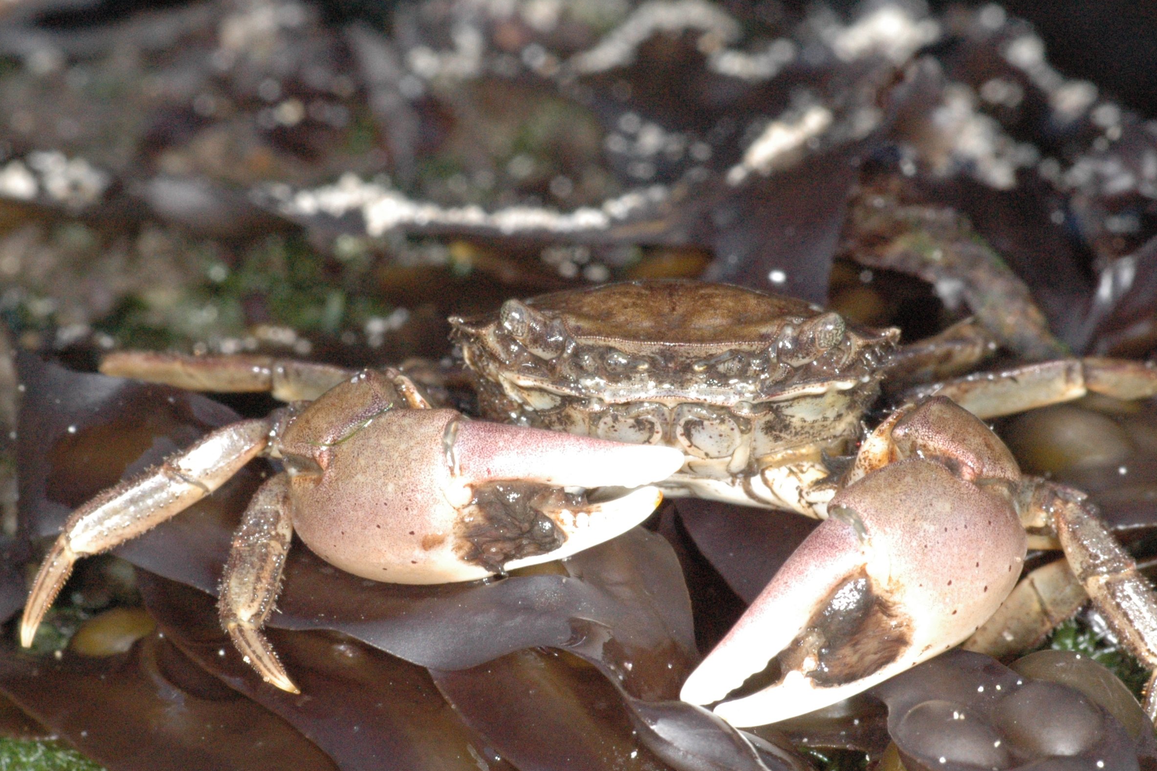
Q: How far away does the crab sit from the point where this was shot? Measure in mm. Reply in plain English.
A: Close to 132mm.
